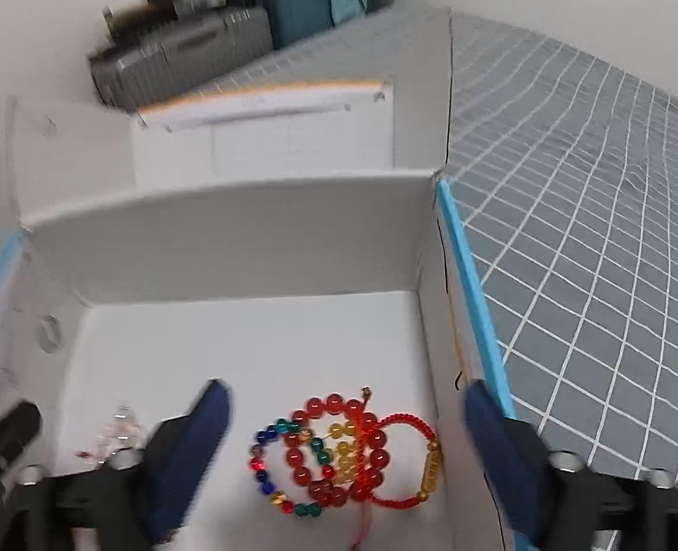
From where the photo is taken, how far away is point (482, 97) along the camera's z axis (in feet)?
2.006

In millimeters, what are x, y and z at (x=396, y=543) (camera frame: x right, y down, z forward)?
(36, 171, 187)

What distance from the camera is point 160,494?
0.204 feet

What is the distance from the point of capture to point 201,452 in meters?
0.085

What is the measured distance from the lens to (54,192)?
0.264m

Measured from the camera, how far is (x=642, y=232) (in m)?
0.366

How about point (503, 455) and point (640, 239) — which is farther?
point (640, 239)

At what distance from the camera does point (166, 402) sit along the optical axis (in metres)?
0.254

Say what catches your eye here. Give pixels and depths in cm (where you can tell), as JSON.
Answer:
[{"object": "grey check", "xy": [639, 262], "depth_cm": 33.0}, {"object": "red bead bracelet", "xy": [336, 452]}]

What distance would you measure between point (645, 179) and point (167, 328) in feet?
2.372

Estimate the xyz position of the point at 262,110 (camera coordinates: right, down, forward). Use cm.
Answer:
(-9.5, -20.4, 41.5)

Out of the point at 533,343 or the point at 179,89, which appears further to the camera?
the point at 179,89

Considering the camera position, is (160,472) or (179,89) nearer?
(160,472)

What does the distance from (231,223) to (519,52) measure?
0.906 metres

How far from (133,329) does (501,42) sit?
1.031m

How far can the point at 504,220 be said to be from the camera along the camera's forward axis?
374 millimetres

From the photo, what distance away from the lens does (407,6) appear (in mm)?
970

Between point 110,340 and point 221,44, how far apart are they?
77.4 cm
